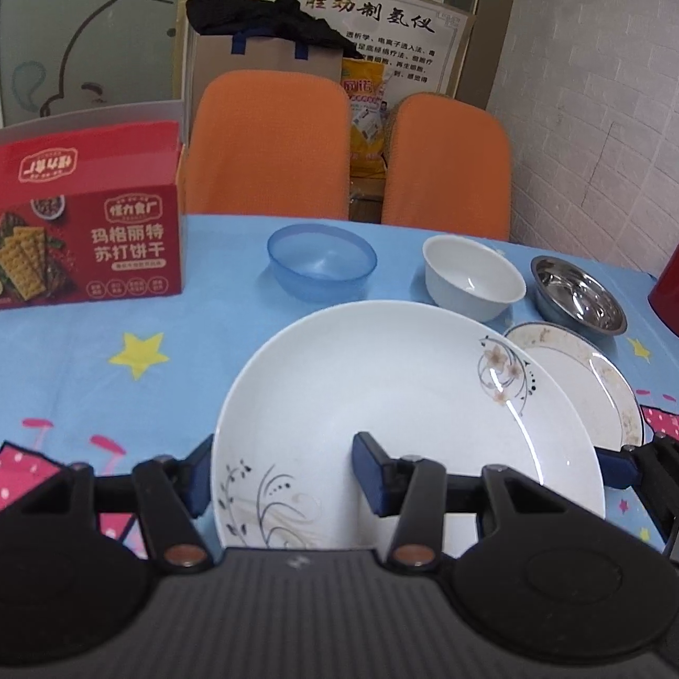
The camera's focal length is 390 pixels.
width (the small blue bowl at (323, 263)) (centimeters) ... 9.8
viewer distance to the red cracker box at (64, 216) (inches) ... 10.3
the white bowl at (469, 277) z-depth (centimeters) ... 41.3
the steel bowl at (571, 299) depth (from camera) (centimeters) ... 41.0
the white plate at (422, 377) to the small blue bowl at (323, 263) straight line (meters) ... 0.247
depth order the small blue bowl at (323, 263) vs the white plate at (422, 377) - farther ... small blue bowl
